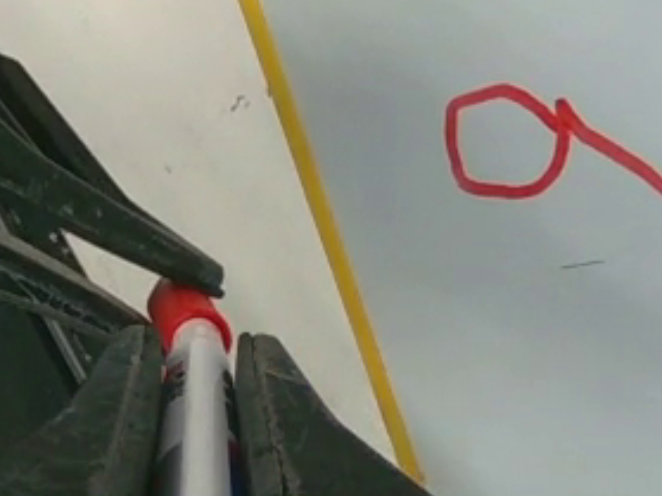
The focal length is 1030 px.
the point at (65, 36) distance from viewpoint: 52 cm
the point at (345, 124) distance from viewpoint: 29 cm
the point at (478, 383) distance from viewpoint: 31 cm
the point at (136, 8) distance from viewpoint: 50 cm
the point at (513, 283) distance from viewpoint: 29 cm
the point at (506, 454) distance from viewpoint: 31 cm
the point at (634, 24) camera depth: 26 cm
